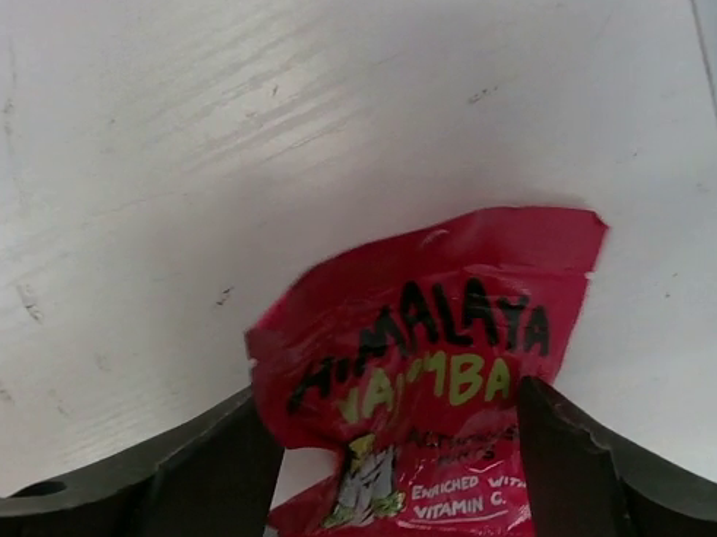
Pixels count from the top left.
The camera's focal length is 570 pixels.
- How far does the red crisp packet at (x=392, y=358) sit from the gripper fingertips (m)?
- 0.026 m.
